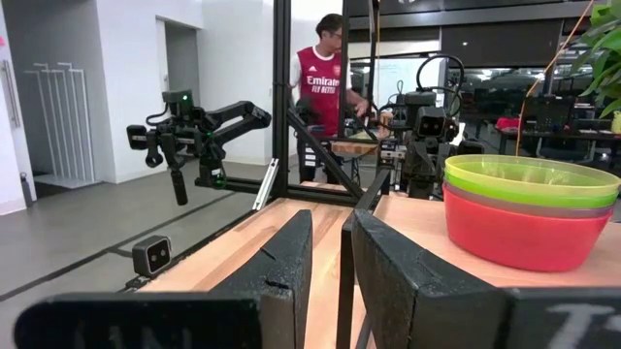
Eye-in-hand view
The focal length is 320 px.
How far does the small round red plastic bowl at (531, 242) sit to either side of the jaws? Report lengths in m. Round it. Reply in plain English.
Answer: It's 0.15 meters right.
Estimate how much forward motion is left before the fingertips come level with the small round red plastic bowl. Report lengths in m. Round it. Reply in plain English.
Answer: 0.09 meters forward.
